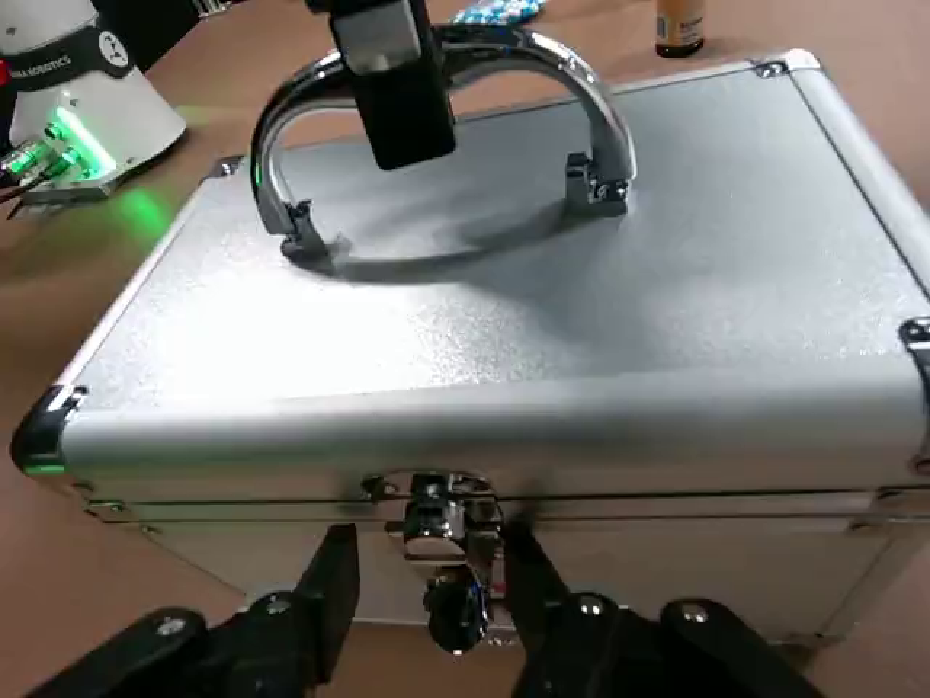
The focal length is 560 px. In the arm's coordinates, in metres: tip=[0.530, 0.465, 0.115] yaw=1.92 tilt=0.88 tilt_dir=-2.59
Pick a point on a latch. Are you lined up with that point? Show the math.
Latch: at (441, 535)
Going straight down, the gripper lands at: (436, 548)
Gap right in the picture ≈ 0.008 m
Gap up in the picture ≈ -0.007 m, ignoring height (the point only appears above the landing spot because of the viewpoint)
Picture right, in the arm's axes = (cos(yaw), sin(yaw)) = (cos(1.92), sin(1.92)) = (-0.342, 0.940)
Picture up, in the arm's axes = (-sin(yaw), cos(yaw)) = (-0.940, -0.342)
Move = gap right · picture right + gap up · picture up = 0.008 · (-0.342, 0.940) + (-0.007) · (-0.940, -0.342) = (0.004, 0.010) m
Goal = tip + move = (0.530, 0.465) + (0.004, 0.010) = (0.534, 0.475) m
Distance to move = √(0.004² + 0.010²) = 0.011 m
Lined up (within 0.02 m)? 0.011 < 0.02, so yes
